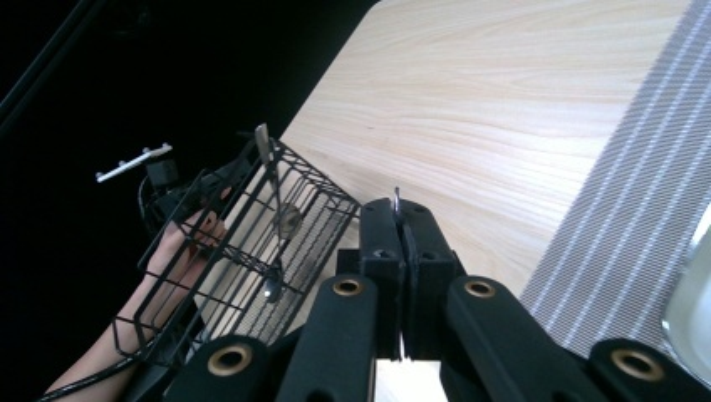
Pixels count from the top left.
Is pixel [430, 34] farther from the camera than pixel [643, 87], or is it the other way around? Answer in a sentence.
Answer:
Pixel [430, 34] is more distant.
what is distance of pixel [507, 119] to the camera
Answer in a sentence.
Answer:
I'd estimate 13.1 in.
How far away does pixel [311, 195] sit from the point where this was shot? Answer in a sentence.
Answer:
It's 19.1 in away.
Give me the range from the camera to pixel [440, 171]. Tell me briefly.
Answer:
Looks like 14.0 in.
Is the distance from the camera to pixel [254, 118] smaller than the distance from the camera to pixel [485, 293]? Yes or no?
Answer:
No.
